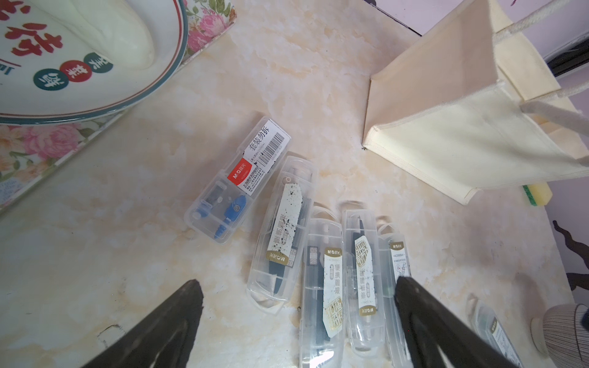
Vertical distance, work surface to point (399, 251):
0.02 metres
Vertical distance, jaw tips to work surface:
0.11 metres
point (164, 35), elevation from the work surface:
0.02 metres
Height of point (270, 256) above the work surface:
0.02 metres
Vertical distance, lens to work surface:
0.20 metres
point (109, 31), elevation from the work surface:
0.05 metres
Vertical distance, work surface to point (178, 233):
0.00 metres
